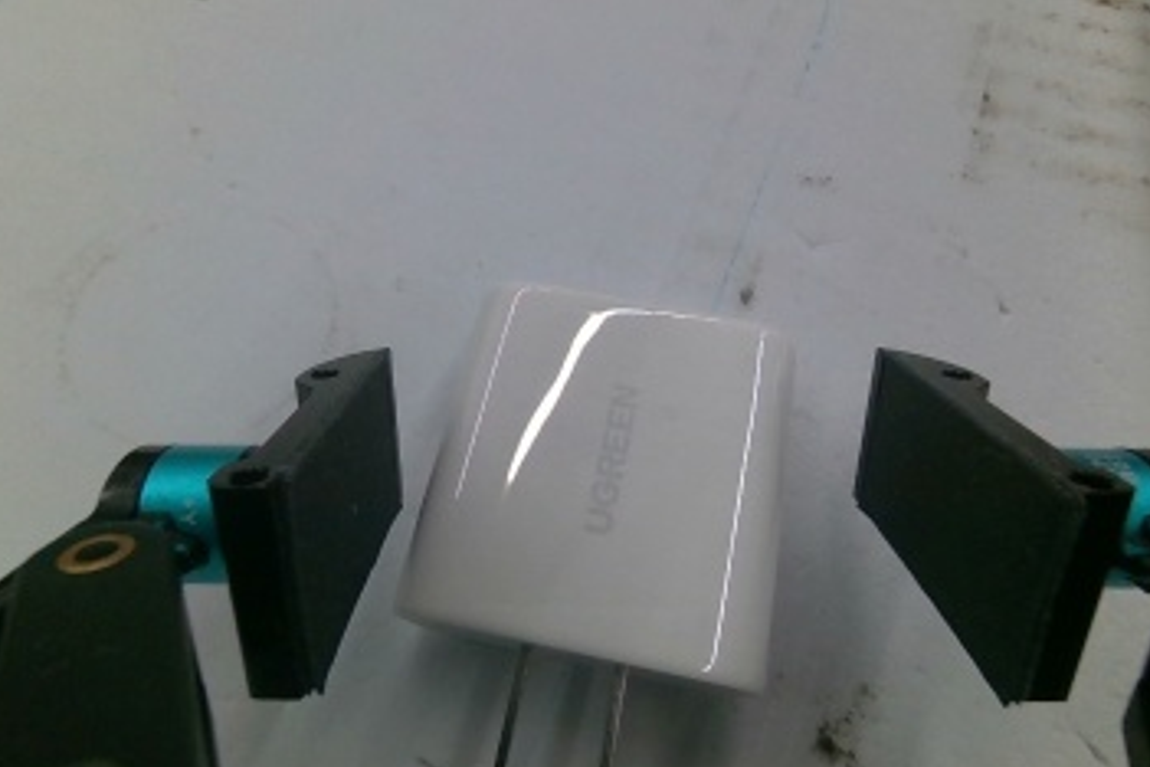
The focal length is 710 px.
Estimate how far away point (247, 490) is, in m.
0.065
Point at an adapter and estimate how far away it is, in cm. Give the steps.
Pixel: (594, 552)
Endpoints: (421, 519), (776, 554)
Size in pixels = sqrt((776 - 421)^2 + (554 - 519)^2) = 357 px
Physical size ≈ 4.5 cm
Distance = focal length * physical size / size in pixels = 710 * 4.5 / 357 = 8.9 cm
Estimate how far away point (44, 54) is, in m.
0.160
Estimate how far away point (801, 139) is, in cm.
15.0
